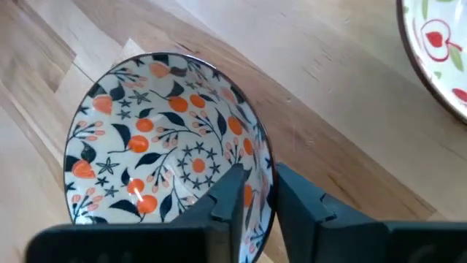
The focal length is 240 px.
The red-flowered bowl near column 166, row 125 is how far from the camera? Roughly is fine.
The red-flowered bowl near column 166, row 125 sits about 152 millimeters away.
For the red-flowered bowl near column 166, row 125, give the up-or-down offset from the gripper's boresight in the wrist image. Roughly is fine.
It's 6 millimeters up.
gripper to the red-flowered bowl near column 166, row 125: go left or go right?
Looks like left.
